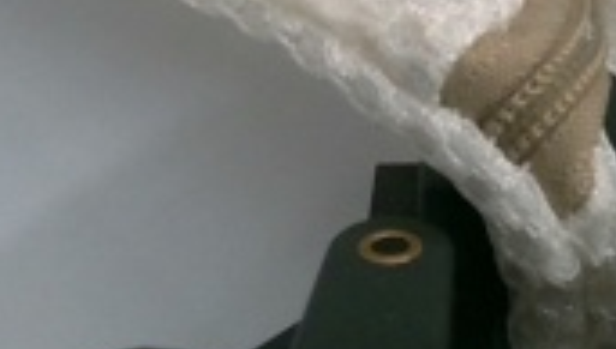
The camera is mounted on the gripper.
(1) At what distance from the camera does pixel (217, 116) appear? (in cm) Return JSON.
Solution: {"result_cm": 12.2}
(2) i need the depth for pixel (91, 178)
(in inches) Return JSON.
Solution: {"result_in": 4.6}
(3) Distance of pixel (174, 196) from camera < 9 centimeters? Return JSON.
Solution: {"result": false}
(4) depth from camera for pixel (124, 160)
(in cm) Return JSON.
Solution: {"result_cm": 11.9}
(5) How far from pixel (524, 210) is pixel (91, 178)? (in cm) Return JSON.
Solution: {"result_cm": 6.8}
